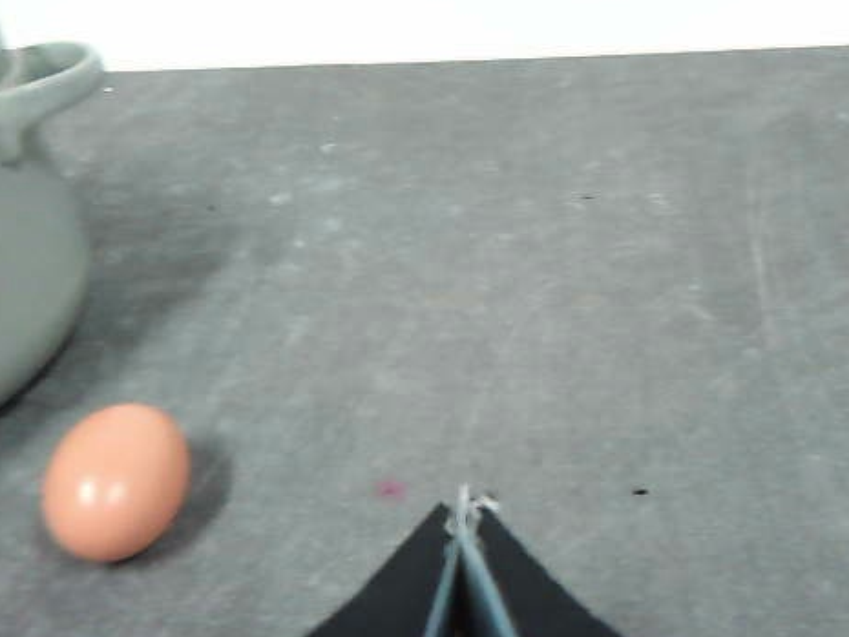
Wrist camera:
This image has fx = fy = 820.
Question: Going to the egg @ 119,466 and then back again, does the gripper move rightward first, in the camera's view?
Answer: no

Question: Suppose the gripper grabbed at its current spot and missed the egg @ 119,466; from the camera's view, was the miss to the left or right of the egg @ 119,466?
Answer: right

